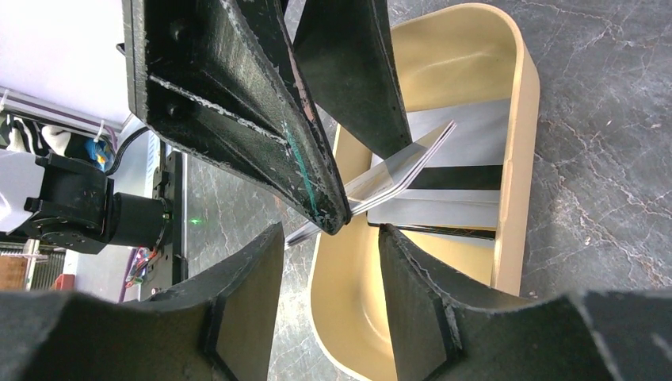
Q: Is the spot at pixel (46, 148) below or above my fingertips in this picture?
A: above
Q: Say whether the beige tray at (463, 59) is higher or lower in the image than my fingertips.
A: higher
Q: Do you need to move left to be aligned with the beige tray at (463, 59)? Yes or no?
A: no
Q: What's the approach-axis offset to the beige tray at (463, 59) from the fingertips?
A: around 4.2 inches
